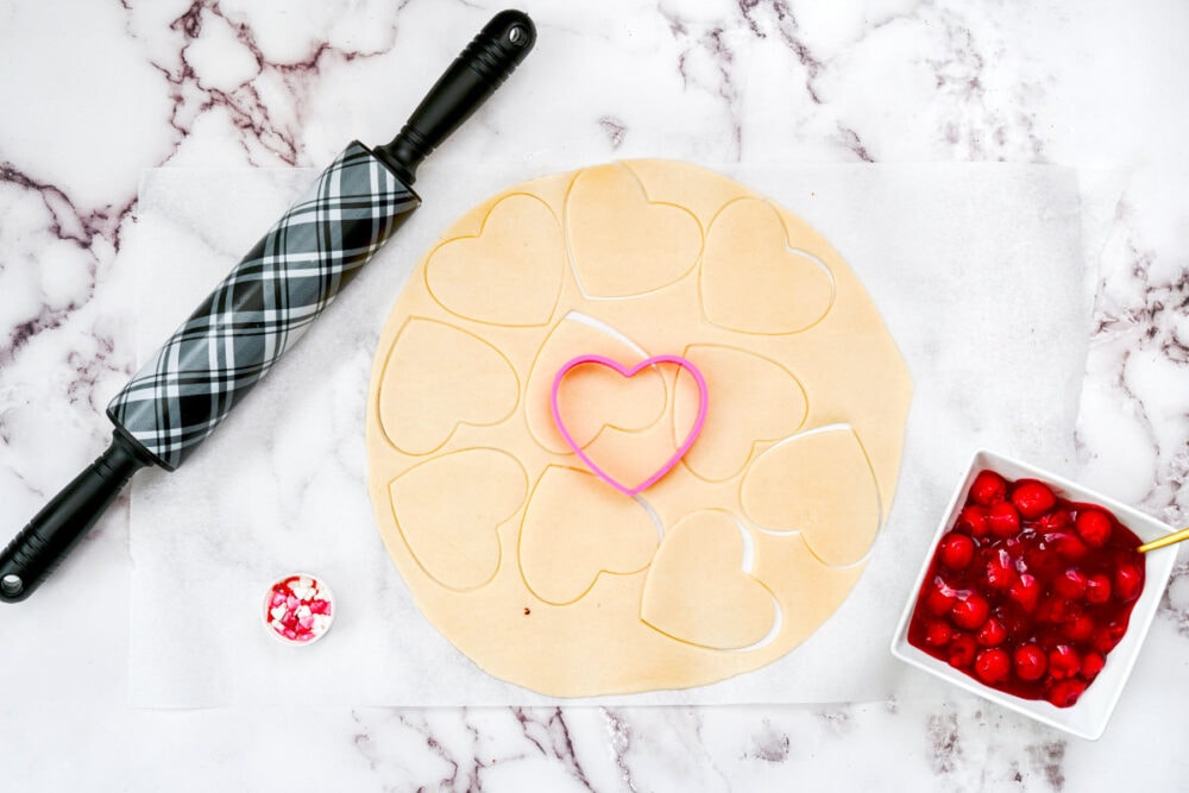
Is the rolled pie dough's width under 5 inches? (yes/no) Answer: No.
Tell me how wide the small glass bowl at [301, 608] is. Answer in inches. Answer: 1.6
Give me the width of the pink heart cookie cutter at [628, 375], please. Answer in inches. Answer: 3.3
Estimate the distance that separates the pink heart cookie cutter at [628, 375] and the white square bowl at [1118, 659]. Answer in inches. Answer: 11.5
